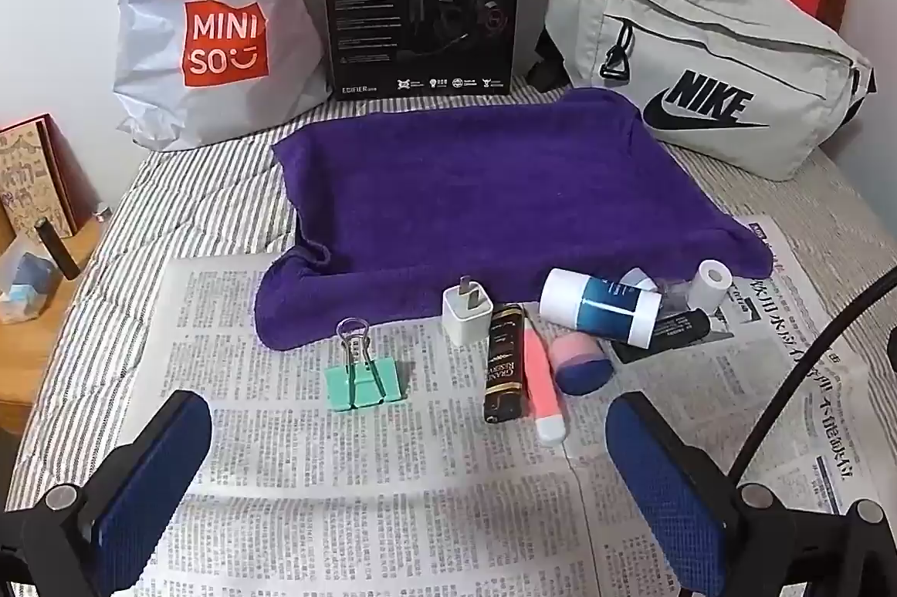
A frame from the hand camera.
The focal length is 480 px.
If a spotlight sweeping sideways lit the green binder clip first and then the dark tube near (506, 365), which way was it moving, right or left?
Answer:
Right.
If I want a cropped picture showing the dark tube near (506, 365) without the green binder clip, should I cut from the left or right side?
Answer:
Left.
